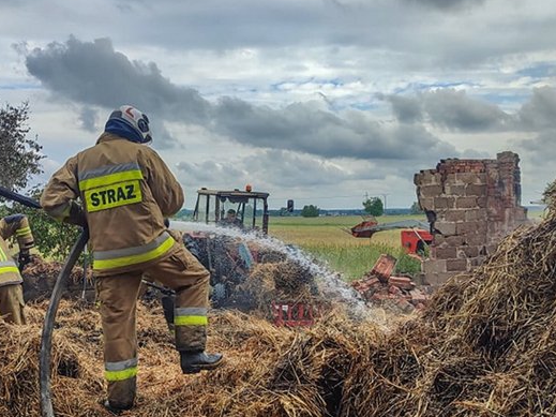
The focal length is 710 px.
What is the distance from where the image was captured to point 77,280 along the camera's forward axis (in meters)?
10.8

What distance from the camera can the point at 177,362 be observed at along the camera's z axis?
6.40 meters

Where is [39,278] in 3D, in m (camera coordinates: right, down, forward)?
(-3.63, 1.06, 10.48)

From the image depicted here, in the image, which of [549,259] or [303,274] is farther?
[303,274]

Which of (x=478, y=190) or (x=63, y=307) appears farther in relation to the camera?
(x=478, y=190)

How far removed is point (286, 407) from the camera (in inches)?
158

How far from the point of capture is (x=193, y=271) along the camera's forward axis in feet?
15.3

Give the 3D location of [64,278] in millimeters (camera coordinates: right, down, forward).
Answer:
(-1417, 464, 4591)

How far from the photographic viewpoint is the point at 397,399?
399 centimetres

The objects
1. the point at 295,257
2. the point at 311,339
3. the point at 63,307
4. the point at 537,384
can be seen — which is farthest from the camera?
the point at 295,257

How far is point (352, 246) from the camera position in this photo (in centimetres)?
2867

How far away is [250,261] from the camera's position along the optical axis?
11.2 meters

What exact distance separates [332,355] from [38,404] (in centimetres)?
190

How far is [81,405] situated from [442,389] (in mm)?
2264

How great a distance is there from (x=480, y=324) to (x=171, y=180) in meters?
2.14

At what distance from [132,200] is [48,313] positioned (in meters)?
0.90

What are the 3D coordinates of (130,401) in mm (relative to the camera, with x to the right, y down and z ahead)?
(-940, 1227, 4419)

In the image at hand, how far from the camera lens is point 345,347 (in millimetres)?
4412

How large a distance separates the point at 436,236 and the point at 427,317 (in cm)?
705

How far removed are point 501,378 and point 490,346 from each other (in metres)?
0.41

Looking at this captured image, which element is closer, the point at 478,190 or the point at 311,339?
the point at 311,339

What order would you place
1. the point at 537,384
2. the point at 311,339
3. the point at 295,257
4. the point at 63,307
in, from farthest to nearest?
the point at 295,257 > the point at 63,307 > the point at 311,339 > the point at 537,384

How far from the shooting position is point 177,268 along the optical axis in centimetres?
460
